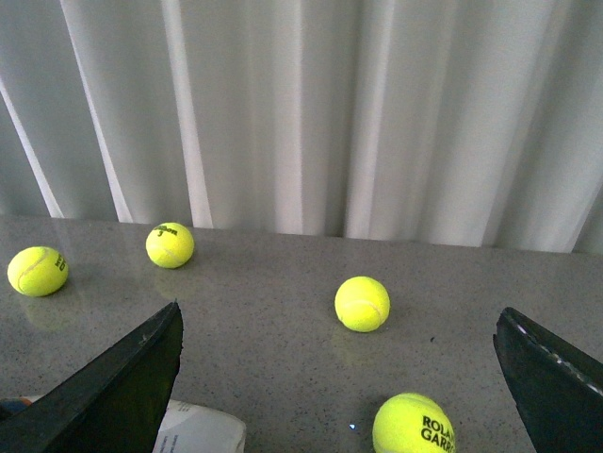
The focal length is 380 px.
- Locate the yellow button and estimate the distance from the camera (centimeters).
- The camera can't see the yellow button from here.
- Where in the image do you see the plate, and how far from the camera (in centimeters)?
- I can't tell, because I don't see any plate.
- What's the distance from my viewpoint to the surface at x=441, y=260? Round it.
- Its depth is about 62 centimetres.
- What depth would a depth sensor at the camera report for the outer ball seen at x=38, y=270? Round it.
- The outer ball seen at x=38, y=270 sits about 49 centimetres away.
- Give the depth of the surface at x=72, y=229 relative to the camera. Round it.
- Estimated at 68 centimetres.
